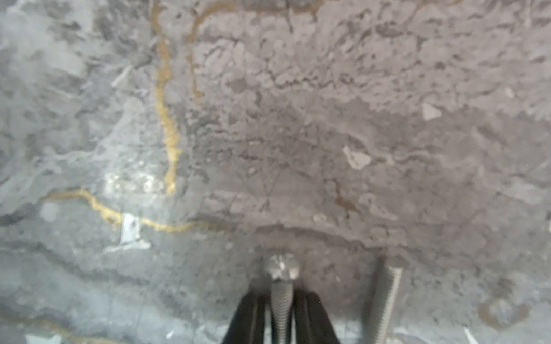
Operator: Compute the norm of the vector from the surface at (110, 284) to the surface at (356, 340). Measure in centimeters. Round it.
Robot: Roughly 7 centimeters.
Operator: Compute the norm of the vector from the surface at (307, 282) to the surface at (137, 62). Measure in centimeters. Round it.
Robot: Roughly 7 centimeters.
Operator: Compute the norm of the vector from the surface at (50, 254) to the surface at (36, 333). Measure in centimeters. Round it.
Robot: Roughly 3 centimeters.
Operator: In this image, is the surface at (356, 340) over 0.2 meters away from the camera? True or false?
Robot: False.
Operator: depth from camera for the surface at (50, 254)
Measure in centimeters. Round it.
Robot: It's roughly 10 centimeters from the lens.
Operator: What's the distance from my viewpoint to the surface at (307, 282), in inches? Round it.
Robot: Maybe 4 inches.
